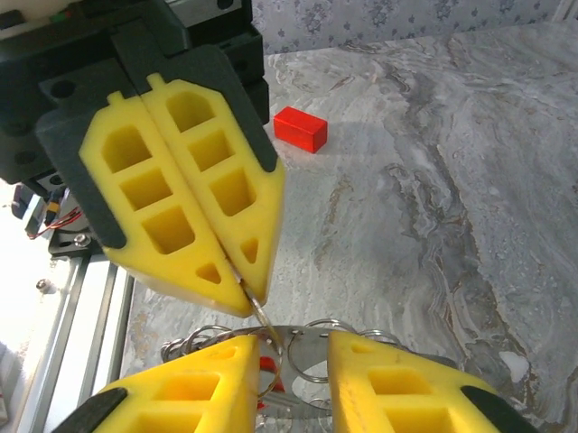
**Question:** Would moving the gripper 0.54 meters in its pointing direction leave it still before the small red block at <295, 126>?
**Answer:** no

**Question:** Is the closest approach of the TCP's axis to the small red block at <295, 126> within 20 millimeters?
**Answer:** yes

